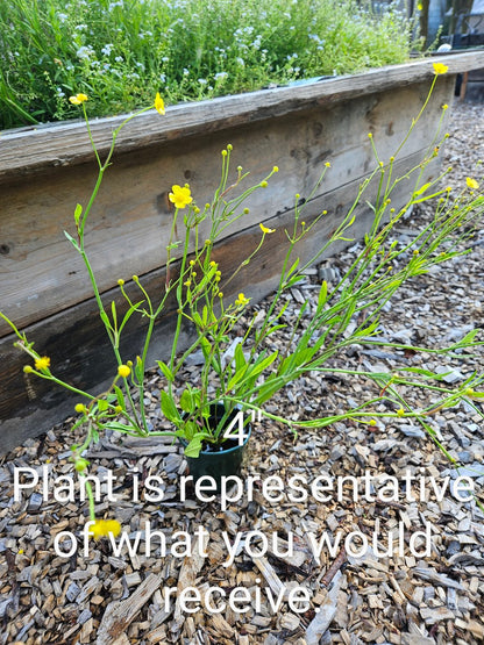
* **camera depth of the black plastic nursery pot @ column 219, row 453:** 88.1 cm.
* **lens-to-point at column 35, row 472 distance:** 98.8 cm.
* **the point at column 356, row 493 z-depth:** 96.2 cm.
